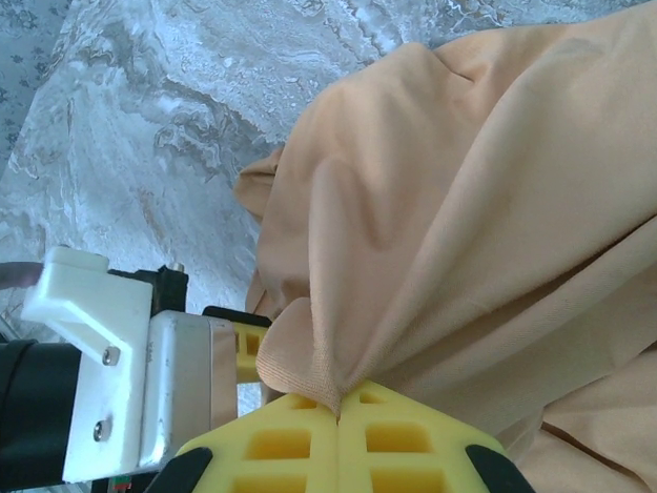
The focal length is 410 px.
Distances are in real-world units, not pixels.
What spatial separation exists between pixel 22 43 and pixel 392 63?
2.047 ft

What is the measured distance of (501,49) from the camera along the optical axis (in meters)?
0.226

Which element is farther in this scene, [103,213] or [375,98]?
[103,213]

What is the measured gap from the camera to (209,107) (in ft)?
1.253

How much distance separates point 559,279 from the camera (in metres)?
0.157

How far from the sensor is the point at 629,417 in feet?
0.563

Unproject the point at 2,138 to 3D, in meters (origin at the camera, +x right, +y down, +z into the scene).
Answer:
(-0.490, -0.163, 0.615)

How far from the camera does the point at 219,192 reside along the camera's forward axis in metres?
0.356

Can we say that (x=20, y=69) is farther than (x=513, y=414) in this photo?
Yes

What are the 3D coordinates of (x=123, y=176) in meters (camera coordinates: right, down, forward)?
(-0.215, -0.074, 0.430)

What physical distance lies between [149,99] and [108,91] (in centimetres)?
8.3

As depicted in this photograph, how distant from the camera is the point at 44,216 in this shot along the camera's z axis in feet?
1.628

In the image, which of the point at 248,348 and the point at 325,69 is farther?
the point at 325,69

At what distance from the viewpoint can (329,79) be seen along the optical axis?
1.042 feet

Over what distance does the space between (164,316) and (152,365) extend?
0.043 feet

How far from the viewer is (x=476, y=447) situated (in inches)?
2.44

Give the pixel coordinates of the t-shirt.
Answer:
(488, 204)
